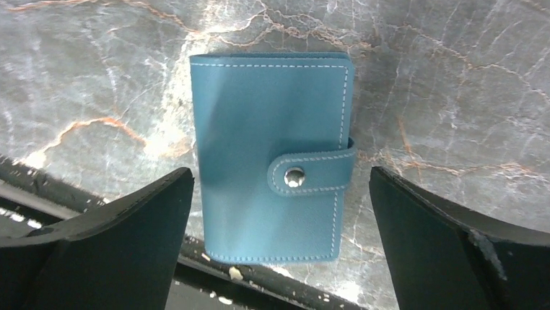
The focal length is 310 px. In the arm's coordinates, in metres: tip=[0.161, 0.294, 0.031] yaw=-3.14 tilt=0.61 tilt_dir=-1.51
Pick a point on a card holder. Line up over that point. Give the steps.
Card holder: pixel (275, 144)
Where the gripper would land: (281, 173)
Error right in the picture ~ -0.003 m
Error up in the picture ~ 0.016 m
Picture right, in the arm's axes = (cos(yaw), sin(yaw)) = (cos(-3.14), sin(-3.14)) = (-1.000, -0.002)
Picture up, in the arm's axes = (-sin(yaw), cos(yaw)) = (0.002, -1.000)
Move = error right * picture right + error up * picture up = -0.003 * (-1.000, -0.002) + 0.016 * (0.002, -1.000) = (0.003, -0.016) m
New position = tip + move = (0.161, 0.294) + (0.003, -0.016) = (0.164, 0.278) m
Length of the move = sqrt(0.003**2 + (-0.016)**2) = 0.016 m
Already lined up (within 0.02 m)? 0.016 < 0.02, so yes
